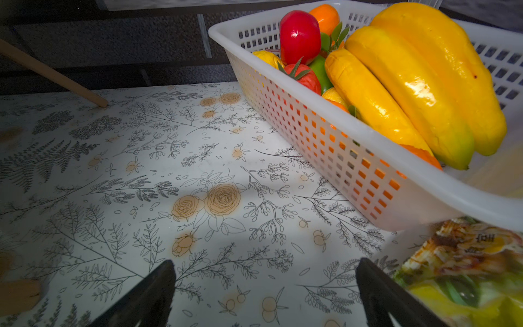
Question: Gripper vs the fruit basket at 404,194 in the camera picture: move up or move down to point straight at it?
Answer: up

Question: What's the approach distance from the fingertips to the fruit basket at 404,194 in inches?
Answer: 1.3

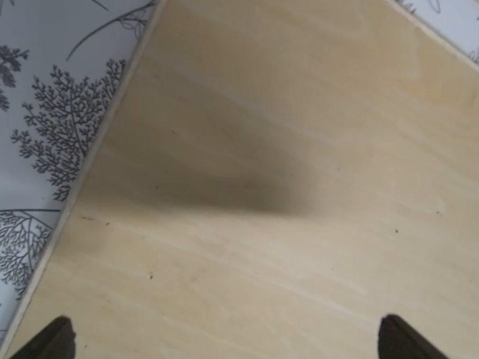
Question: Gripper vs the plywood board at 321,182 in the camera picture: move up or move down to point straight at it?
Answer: up

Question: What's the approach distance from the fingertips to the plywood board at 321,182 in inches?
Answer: 2.0

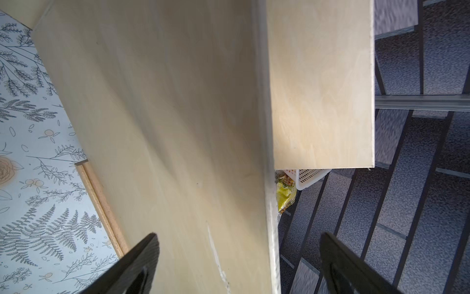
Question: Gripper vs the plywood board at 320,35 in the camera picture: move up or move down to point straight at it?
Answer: up

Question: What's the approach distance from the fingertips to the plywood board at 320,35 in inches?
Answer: 5.0

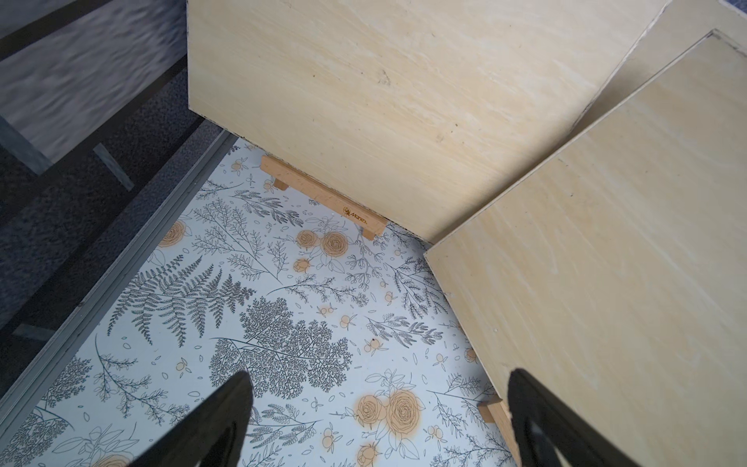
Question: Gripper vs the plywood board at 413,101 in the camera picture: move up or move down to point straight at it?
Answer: up

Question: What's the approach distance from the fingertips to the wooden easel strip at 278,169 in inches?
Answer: 11.6

